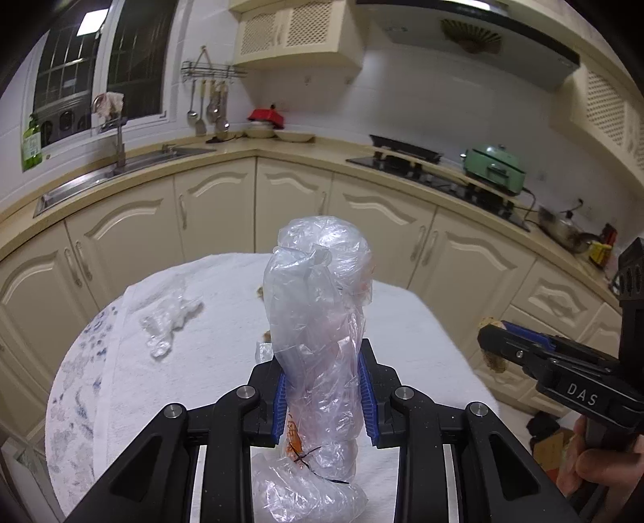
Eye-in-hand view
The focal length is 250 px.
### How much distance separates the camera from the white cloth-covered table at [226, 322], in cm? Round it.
I'd estimate 30 cm.

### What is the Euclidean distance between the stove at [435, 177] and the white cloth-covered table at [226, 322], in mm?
approx 981 mm

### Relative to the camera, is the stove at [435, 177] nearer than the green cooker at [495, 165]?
No

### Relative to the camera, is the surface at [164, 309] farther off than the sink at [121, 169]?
No

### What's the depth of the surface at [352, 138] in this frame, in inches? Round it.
I'd estimate 52 in.

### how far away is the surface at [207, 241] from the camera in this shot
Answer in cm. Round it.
Roughly 101 cm from the viewpoint.

